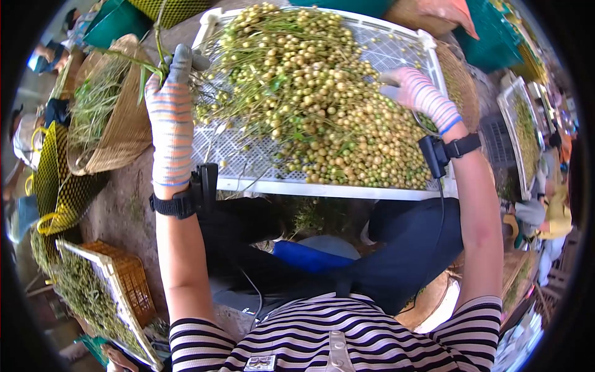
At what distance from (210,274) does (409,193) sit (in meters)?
0.480

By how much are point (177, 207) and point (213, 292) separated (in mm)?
235

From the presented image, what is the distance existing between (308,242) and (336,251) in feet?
0.303

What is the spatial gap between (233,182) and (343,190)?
24.4 centimetres

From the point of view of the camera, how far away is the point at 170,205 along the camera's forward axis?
0.605 ft

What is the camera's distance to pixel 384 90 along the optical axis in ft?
0.979

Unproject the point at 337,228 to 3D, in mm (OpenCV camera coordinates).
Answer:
(170, 183, 735)

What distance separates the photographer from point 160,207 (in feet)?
0.594

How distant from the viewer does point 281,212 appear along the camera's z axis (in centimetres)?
66.8

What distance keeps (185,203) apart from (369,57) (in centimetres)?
60.1

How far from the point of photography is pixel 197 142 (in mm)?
452

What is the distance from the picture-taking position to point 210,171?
0.248 metres

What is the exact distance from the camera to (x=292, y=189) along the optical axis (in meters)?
0.414

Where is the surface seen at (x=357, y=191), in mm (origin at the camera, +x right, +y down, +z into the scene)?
(138, 20, 405)

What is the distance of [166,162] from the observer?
16.5cm

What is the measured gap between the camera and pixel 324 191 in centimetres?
40.4

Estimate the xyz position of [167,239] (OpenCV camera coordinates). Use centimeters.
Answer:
(-15.9, 7.2, 19.2)
